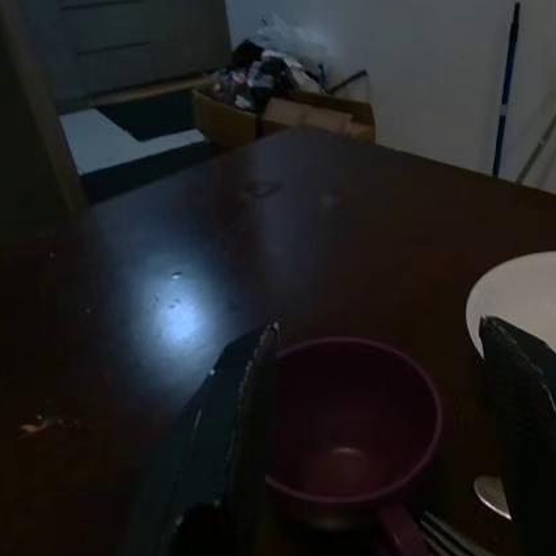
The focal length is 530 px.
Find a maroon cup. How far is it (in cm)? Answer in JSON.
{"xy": [352, 427], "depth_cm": 29.4}
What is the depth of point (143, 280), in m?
0.46
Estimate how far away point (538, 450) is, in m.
0.08
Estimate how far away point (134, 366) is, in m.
0.37
